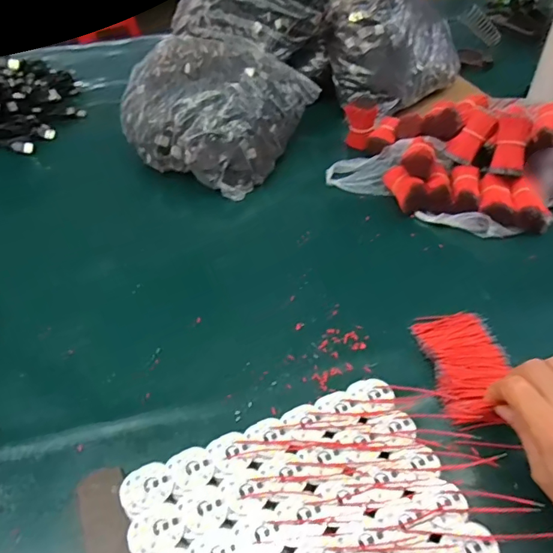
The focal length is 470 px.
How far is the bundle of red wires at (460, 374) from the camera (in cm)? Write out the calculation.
Opposite edges: (445, 315), (491, 423)
Real size ≈ 10.5 cm
Apparent size = √((491 - 445)² + (423 - 315)²) = 117 px
Depth = focal length × real size / apparent size = 470 × 10.5 / 117 = 42.2 cm
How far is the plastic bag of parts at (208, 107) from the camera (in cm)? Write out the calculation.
Opposite edges: (135, 65), (281, 156)
Real size ≈ 24.3 cm
Apparent size = √((281 - 135)² + (156 - 65)²) = 172 px
Depth = focal length × real size / apparent size = 470 × 24.3 / 172 = 66.4 cm
